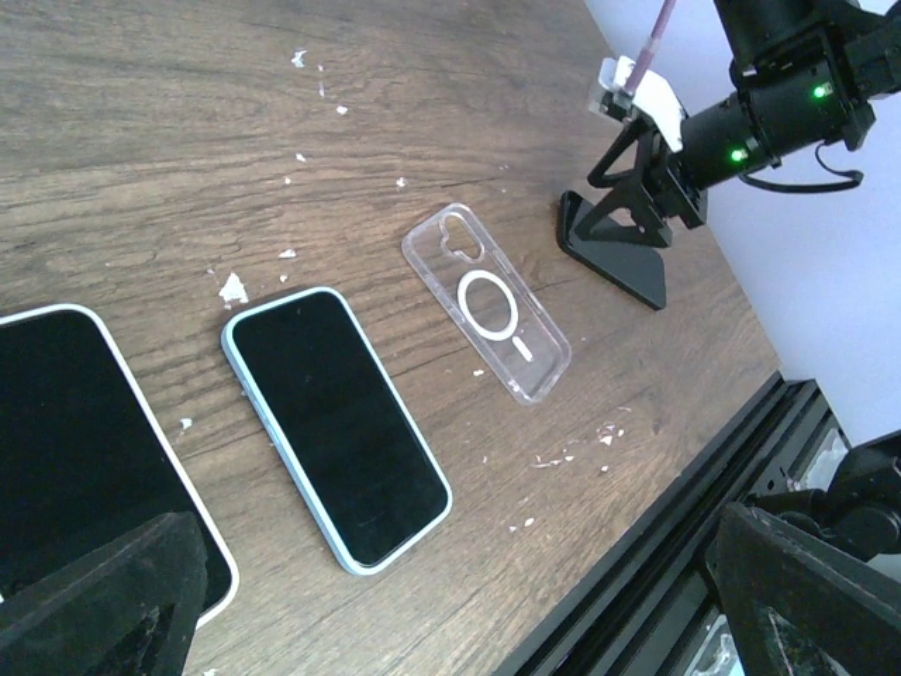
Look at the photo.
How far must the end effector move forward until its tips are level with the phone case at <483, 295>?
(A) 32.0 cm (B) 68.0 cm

(A) 32.0 cm

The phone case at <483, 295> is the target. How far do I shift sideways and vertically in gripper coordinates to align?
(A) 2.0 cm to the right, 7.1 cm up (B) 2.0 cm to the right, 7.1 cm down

(B) 2.0 cm to the right, 7.1 cm down

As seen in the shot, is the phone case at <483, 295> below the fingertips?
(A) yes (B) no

(B) no

